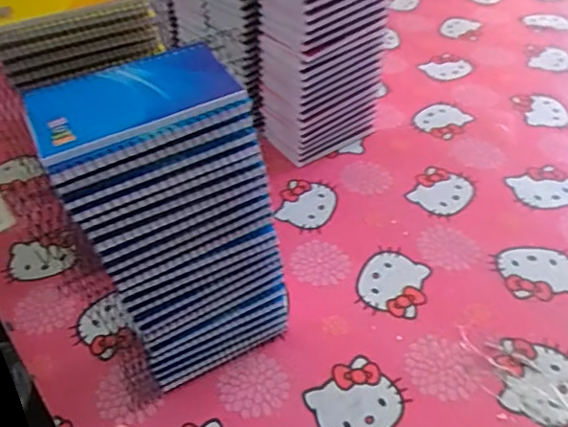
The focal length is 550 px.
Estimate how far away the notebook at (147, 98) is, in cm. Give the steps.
Endpoints: (31, 135), (225, 67)
Physical size ≈ 13.6 cm
Size in pixels = √((225 - 31)² + (135 - 67)²) = 206 px
Depth = focal length × physical size / size in pixels = 550 × 13.6 / 206 = 36.3 cm
